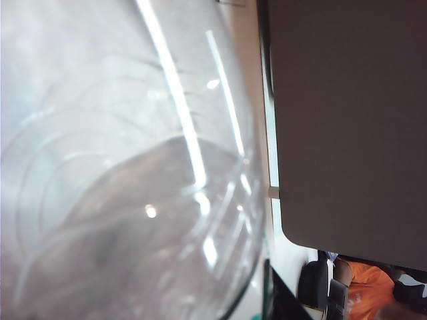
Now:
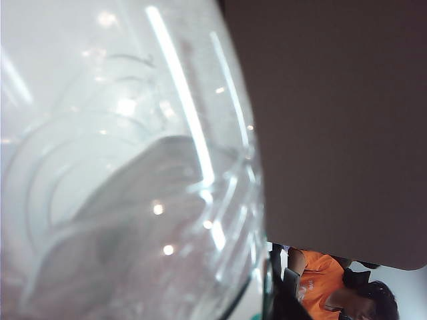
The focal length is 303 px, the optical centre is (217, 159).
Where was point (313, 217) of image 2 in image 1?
[367, 224]
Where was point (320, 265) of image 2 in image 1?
[368, 277]
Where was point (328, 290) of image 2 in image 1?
[377, 304]
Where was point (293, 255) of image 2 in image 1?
[339, 266]
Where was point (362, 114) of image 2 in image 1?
[419, 114]
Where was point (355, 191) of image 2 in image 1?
[413, 196]
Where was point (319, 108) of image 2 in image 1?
[372, 109]
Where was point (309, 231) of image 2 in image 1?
[362, 238]
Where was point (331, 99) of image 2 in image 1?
[385, 100]
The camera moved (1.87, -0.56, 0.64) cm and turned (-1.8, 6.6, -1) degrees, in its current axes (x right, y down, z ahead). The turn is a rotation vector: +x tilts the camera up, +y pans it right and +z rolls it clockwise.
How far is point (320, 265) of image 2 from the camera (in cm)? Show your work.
In image 1: (368, 277)
Lens distortion: small
Corrected for the turn = (368, 277) rotated by (1.8, -6.6, 1) degrees = (323, 263)
Shift in x = 323 − 320 = 3 px, too small to triangulate
Depth by eye ≈ 157.2 cm
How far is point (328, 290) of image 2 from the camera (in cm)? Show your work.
In image 1: (377, 304)
Lens distortion: small
Corrected for the turn = (377, 304) rotated by (1.8, -6.6, 1) degrees = (331, 288)
Shift in x = 331 − 328 = 3 px, too small to triangulate
Depth by eye ≈ 157.8 cm
